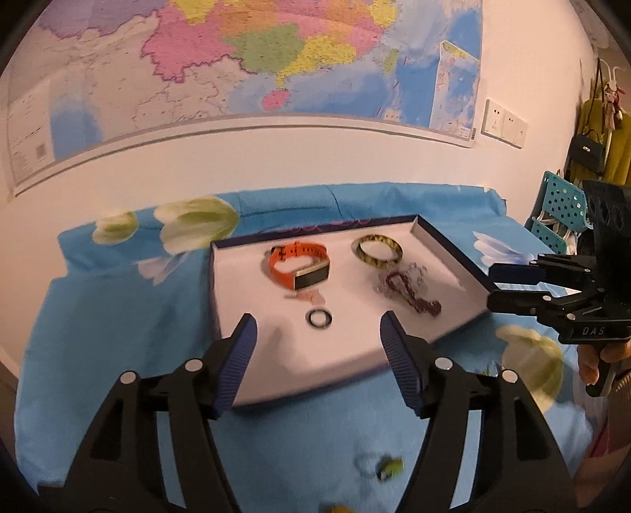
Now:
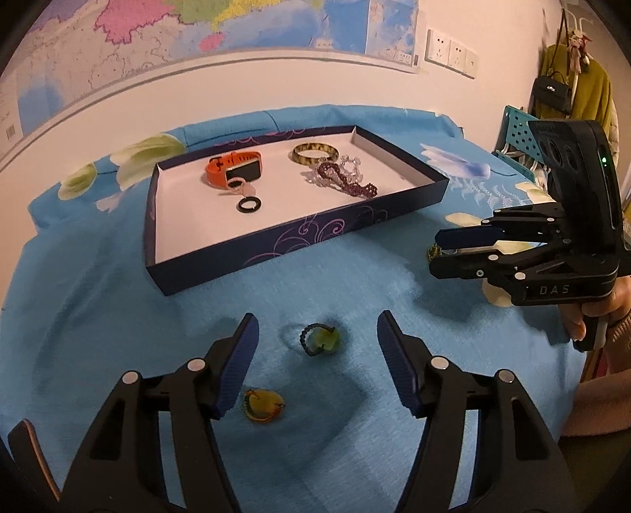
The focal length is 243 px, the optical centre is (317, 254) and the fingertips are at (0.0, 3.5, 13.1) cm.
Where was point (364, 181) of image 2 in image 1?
[428, 295]
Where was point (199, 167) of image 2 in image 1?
[259, 251]
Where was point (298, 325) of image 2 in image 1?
[370, 455]
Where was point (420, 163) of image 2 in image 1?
[476, 269]
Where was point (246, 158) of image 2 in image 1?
[310, 251]
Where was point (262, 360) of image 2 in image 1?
[338, 483]
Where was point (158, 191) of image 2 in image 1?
[215, 278]
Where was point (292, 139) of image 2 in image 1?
[356, 229]
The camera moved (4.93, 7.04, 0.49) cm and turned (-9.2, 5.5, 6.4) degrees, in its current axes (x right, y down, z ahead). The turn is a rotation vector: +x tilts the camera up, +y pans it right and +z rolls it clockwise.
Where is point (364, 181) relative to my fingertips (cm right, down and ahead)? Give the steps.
In image 1: (428, 295)
Lens distortion: too large to triangulate
Estimated depth ≈ 27.0 cm
Right of the camera ≈ 5.4 cm
Down from the camera ≈ -8.4 cm
From the fingertips = (right, down, depth) - fingertips = (5.4, -8.4, 27.0) - (0.0, 3.5, 13.1) = (5.4, -11.9, 13.9) cm
Would closing now pinch that exact spot? no
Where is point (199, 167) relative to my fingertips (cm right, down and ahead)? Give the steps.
In image 1: (259, 251)
Lens distortion: too large to triangulate
Estimated depth ≈ 26.4 cm
Right of the camera ≈ -14.7 cm
Down from the camera ≈ -10.8 cm
From the fingertips = (right, down, depth) - fingertips = (-14.7, -10.8, 26.4) - (0.0, 3.5, 13.1) = (-14.7, -14.3, 13.3) cm
Would closing now pinch that exact spot? no
